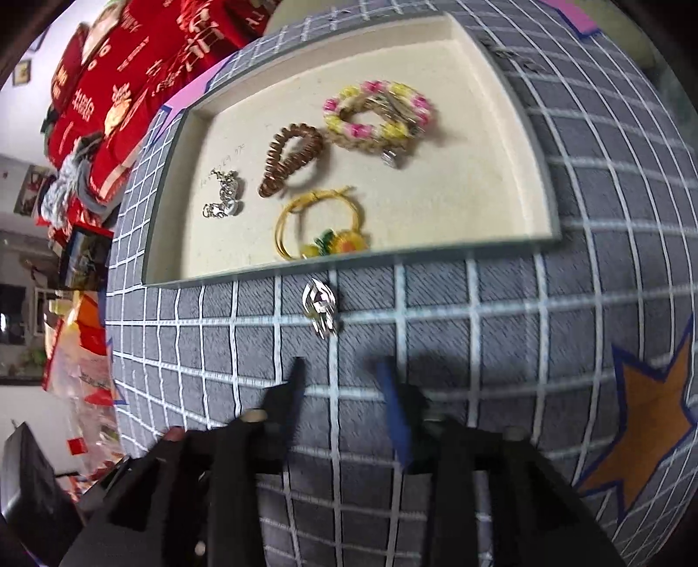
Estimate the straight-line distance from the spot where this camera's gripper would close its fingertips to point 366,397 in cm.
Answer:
2.9

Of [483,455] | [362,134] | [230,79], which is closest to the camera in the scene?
[483,455]

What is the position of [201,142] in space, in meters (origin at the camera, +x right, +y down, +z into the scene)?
(-0.158, -0.176, 0.235)

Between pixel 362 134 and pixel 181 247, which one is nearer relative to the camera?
pixel 362 134

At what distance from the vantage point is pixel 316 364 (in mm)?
158

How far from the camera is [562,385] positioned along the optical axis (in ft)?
0.337

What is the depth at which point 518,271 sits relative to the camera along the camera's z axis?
0.119 m

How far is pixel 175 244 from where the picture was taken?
222mm

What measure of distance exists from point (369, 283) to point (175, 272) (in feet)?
0.621

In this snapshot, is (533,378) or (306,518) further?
(306,518)

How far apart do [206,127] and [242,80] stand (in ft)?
0.251

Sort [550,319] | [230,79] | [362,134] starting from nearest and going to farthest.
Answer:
[550,319] < [362,134] < [230,79]

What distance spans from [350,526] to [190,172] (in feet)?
1.153

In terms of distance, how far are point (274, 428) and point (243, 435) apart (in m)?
0.010

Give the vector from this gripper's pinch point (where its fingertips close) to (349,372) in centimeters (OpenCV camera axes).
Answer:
(0.3, 0.6, 2.1)

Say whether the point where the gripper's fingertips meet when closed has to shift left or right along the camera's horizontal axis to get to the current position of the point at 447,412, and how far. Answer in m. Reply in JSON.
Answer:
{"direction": "right", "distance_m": 0.055}

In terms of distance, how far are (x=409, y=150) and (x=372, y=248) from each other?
68mm

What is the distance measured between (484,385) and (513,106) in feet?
0.502

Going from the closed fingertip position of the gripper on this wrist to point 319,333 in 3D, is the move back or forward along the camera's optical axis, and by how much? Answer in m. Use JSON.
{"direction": "forward", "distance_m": 0.030}

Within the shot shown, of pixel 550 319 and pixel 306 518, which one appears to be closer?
pixel 550 319

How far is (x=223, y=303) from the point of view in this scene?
19.3 cm

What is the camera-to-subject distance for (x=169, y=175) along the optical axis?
21.3 centimetres

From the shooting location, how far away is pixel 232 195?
0.191 m

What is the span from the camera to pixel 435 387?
0.430ft

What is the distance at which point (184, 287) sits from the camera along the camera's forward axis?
21.0cm

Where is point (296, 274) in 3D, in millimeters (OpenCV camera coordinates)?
(-28, -15, 166)

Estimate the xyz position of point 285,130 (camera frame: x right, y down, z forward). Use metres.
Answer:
(-0.040, -0.119, 0.161)
